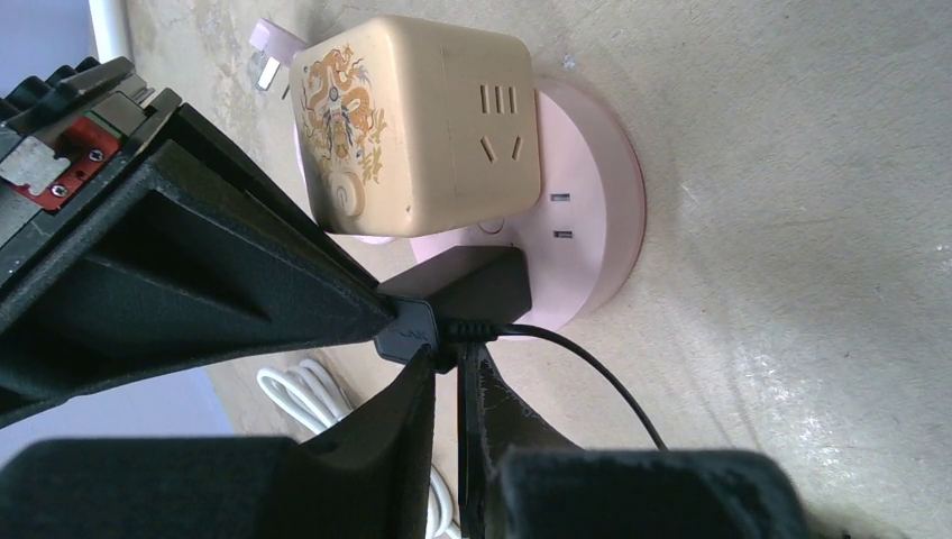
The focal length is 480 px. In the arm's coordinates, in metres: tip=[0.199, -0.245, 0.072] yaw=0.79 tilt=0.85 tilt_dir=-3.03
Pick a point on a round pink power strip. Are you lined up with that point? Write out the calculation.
Round pink power strip: at (579, 230)
Spot straight below the gripper: (515, 321)
Gap right in the image ≈ 0.015 m
Gap up in the image ≈ 0.033 m
Image right, in the arm's axes = (cos(yaw), sin(yaw)) = (cos(0.79), sin(0.79)) = (0.704, 0.710)
Image up, in the arm's axes = (-sin(yaw), cos(yaw)) = (-0.710, 0.704)
Move = gap right * image right + gap up * image up = 0.015 * (0.704, 0.710) + 0.033 * (-0.710, 0.704) = (-0.013, 0.034) m
Target = tip + move = (0.199, -0.245) + (-0.013, 0.034) = (0.186, -0.211) m
Length of the move = sqrt((-0.013)^2 + 0.034^2) = 0.036 m
Lined up (within 0.02 m)? 0.036 >= 0.02, so no
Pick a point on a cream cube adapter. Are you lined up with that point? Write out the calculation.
Cream cube adapter: at (414, 92)
Spot straight below the gripper: (515, 321)
Gap right in the image ≈ -0.005 m
Gap up in the image ≈ 0.075 m
Image right, in the arm's axes = (cos(yaw), sin(yaw)) = (cos(0.79), sin(0.79)) = (0.704, 0.710)
Image up, in the arm's axes = (-sin(yaw), cos(yaw)) = (-0.710, 0.704)
Move = gap right * image right + gap up * image up = -0.005 * (0.704, 0.710) + 0.075 * (-0.710, 0.704) = (-0.057, 0.049) m
Target = tip + move = (0.199, -0.245) + (-0.057, 0.049) = (0.142, -0.196) m
Length of the move = sqrt((-0.057)^2 + 0.049^2) = 0.075 m
Lined up (within 0.02 m)? 0.075 >= 0.02, so no
